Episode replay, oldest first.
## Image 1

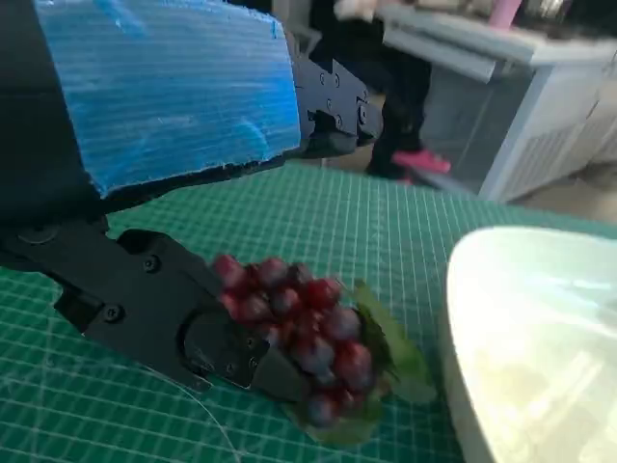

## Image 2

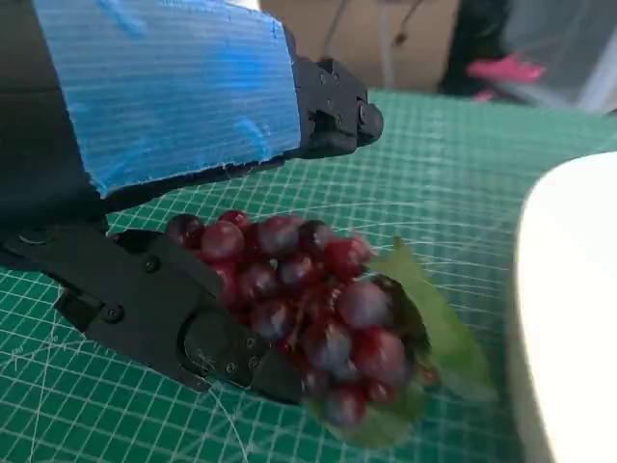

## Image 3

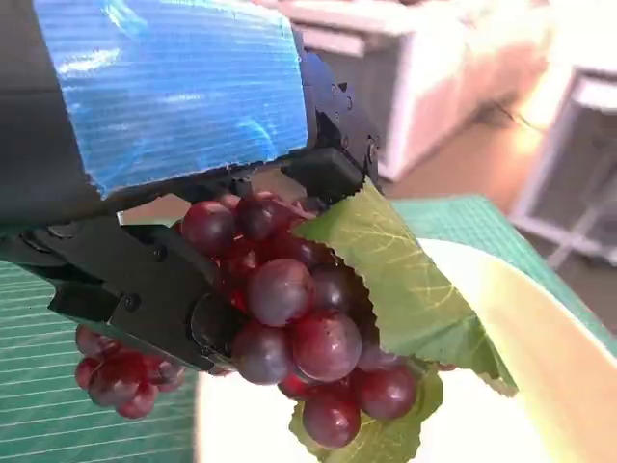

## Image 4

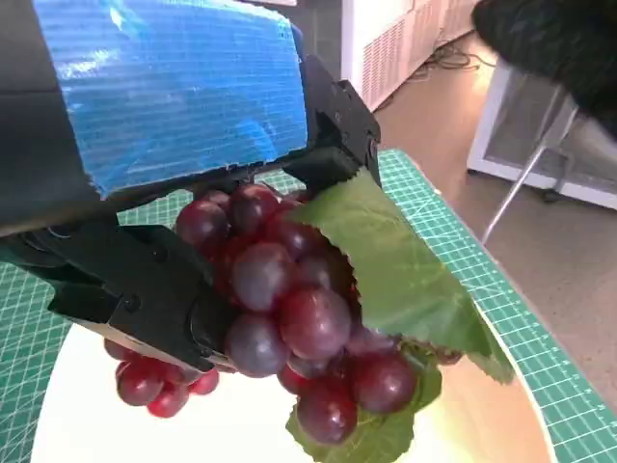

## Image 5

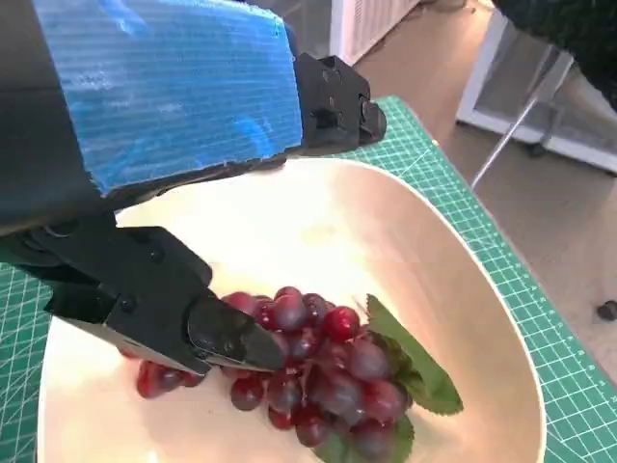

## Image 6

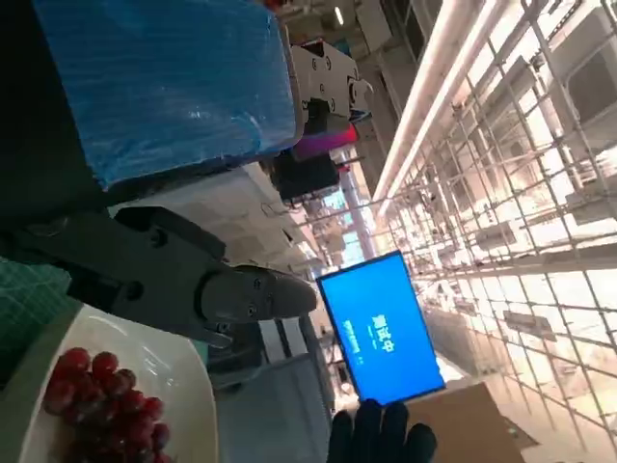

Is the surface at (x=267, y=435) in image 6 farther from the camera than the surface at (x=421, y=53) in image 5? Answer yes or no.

No

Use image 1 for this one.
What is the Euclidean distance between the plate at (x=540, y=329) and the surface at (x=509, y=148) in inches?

64.0 inches

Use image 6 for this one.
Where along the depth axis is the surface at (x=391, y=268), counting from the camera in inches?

55.9 inches

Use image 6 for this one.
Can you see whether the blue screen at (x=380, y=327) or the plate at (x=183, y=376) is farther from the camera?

The blue screen

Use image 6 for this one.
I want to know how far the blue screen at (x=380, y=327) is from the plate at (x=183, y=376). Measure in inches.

43.2 inches

